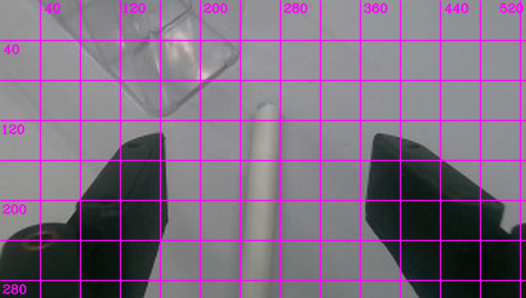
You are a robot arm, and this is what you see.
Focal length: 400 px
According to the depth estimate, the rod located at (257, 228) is 17.0 cm from the camera.
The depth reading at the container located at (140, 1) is 12.1 cm.
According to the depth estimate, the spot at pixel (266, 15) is 22.6 cm from the camera.
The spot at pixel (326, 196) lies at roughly 18.9 cm from the camera.
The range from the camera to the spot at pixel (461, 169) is 20.3 cm.
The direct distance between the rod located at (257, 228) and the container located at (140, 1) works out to 10.1 cm.
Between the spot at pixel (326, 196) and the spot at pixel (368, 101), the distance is 5.8 cm.
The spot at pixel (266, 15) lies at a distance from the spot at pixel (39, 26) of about 12.6 cm.
